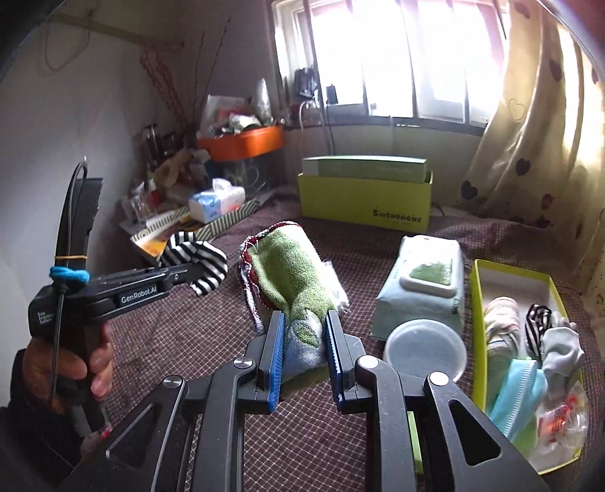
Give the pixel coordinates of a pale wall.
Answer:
(76, 125)

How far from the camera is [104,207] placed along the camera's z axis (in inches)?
30.86

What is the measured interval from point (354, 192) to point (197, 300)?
34.0 centimetres

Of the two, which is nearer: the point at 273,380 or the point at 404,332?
the point at 273,380

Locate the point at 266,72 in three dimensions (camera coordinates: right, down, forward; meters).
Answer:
(-0.122, -0.626, 0.597)

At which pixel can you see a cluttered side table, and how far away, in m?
(151, 226), 0.590 m

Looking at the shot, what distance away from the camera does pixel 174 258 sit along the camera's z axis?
211mm

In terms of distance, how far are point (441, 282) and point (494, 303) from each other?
0.082m

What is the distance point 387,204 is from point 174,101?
955 mm

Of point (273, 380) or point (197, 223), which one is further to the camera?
point (197, 223)

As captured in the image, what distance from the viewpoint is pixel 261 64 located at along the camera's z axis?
583mm

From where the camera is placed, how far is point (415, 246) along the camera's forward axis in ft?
0.854

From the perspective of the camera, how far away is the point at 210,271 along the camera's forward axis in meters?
0.234

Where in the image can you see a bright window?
[385, 61]

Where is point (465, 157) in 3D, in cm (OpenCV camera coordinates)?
(41.3, -25.1, 44.1)

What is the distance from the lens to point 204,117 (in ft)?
2.105

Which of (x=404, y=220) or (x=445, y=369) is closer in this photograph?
(x=445, y=369)

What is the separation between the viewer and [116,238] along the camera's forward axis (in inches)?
34.52

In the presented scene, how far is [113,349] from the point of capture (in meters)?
0.249

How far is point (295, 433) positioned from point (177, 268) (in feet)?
0.620
